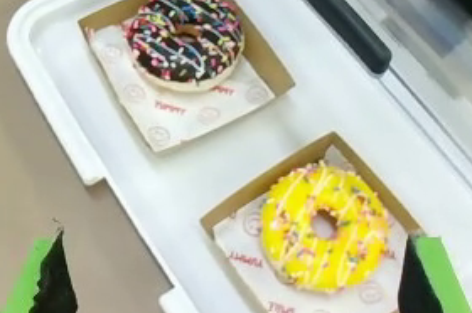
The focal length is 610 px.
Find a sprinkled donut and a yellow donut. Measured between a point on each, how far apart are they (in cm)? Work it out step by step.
Sprinkled donut: at (186, 39), depth ≈ 49.2 cm
Yellow donut: at (311, 261), depth ≈ 40.4 cm
Gap in the image plane ≈ 18.2 cm
Depth gap = 49.2 - 40.4 = 8.8 cm
Straight-line distance = √(gap in the image plane² + depth gap²) = √(18.2² + 8.8²) = 20.2 cm
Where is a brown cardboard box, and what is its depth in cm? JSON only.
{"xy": [311, 153], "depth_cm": 45.8}
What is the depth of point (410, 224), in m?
0.43
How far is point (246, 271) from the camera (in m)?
0.43
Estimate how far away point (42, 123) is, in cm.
48.6
